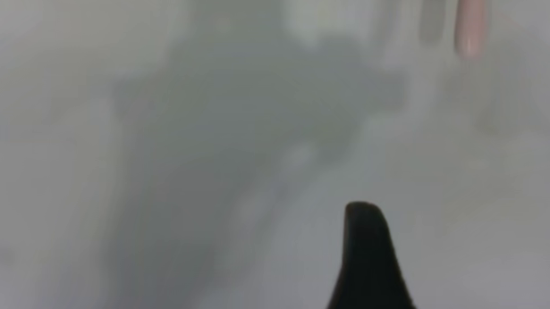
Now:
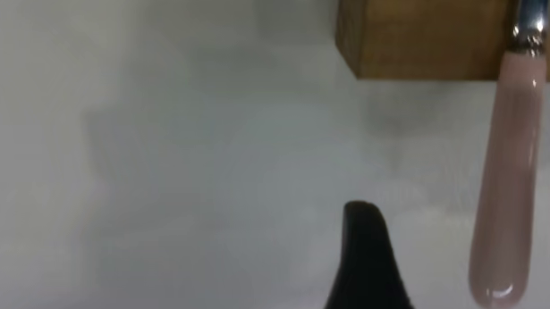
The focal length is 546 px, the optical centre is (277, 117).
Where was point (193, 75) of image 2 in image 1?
out of view
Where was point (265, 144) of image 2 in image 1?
[336, 21]
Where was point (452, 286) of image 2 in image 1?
[444, 127]
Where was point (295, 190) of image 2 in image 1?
[351, 53]
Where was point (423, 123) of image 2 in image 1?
[426, 14]
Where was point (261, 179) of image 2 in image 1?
[332, 43]
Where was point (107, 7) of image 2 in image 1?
out of view
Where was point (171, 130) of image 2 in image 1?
[284, 9]
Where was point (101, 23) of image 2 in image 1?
out of view
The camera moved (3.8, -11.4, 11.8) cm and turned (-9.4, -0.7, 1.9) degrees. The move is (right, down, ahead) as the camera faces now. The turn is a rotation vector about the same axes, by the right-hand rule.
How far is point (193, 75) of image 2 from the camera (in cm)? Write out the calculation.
Same point in image 1: out of view, so can't triangulate
Estimated depth ≈ 16.6 cm
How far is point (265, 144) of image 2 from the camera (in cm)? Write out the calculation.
Same point in image 1: (336, 21)
Lens distortion: small
Corrected for the turn = (336, 21) rotated by (9.4, 0.7, -1.9) degrees = (341, -77)
Disparity in y = -77 - 144 = -221 px
Pixels from centre = -77 - 117 = -194 px
Depth = (focal length * move down - pixels from centre * move ahead) / disparity = (546 * (-11.4) - (-194) * 11.8) / (-221) = (-6224.4 - (-2289.2)) / (-221) = -3935.2 / (-221) = 17.8 cm
